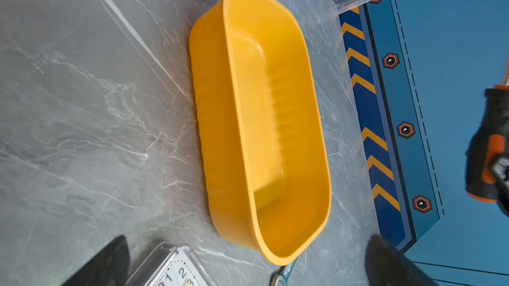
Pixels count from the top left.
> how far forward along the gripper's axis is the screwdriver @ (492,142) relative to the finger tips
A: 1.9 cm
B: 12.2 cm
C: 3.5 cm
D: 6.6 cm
B
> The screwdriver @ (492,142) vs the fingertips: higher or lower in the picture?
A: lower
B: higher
B
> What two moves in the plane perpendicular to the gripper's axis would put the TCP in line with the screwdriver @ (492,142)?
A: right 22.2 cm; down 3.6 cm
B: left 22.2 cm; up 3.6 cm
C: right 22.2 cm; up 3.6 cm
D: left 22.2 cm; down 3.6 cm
A
